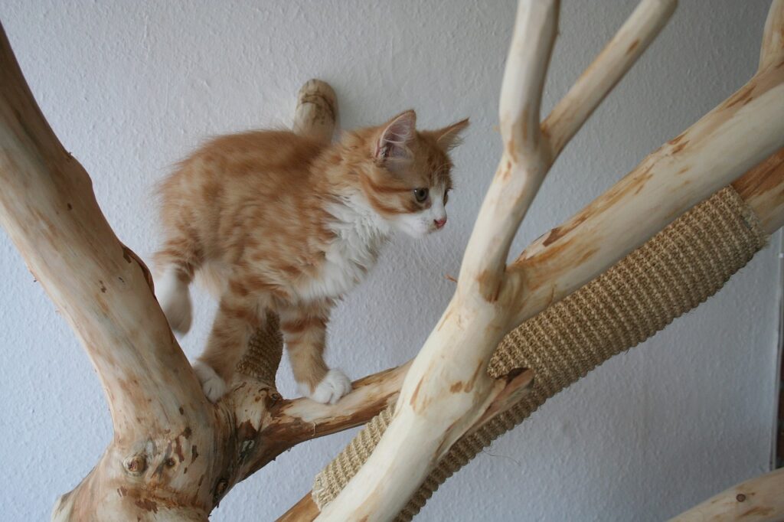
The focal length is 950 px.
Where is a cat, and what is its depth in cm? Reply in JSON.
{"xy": [293, 233], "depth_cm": 75.8}
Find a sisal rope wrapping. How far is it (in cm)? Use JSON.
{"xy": [589, 328], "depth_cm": 69.6}
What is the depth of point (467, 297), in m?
0.563
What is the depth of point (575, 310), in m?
0.696
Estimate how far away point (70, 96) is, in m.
0.939
